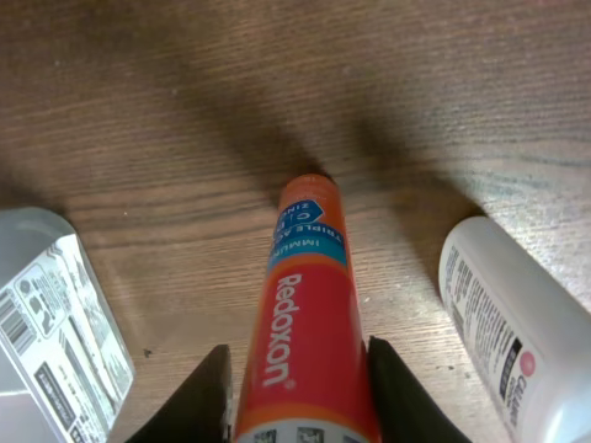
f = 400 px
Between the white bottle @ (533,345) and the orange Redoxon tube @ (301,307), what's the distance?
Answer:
0.072m
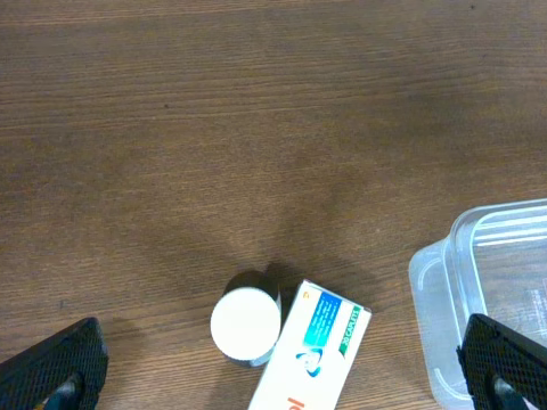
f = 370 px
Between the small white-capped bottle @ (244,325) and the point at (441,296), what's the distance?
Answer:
0.178m
